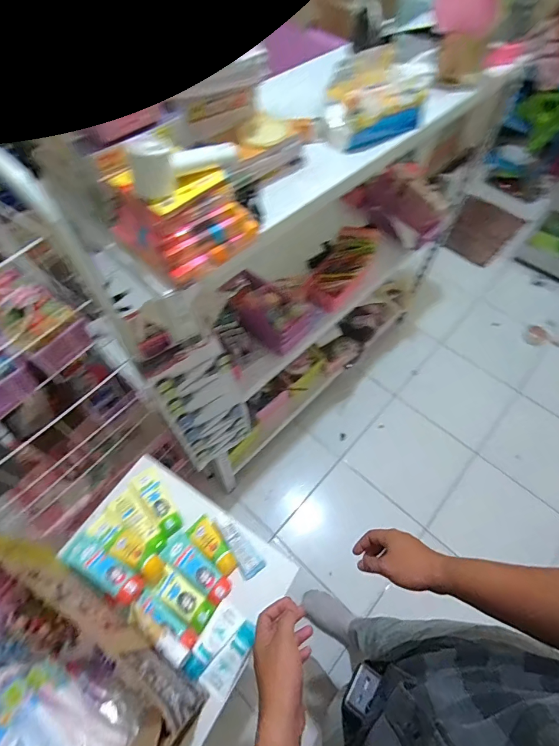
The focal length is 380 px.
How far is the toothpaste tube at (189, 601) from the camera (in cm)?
66.0
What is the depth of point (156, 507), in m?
0.738
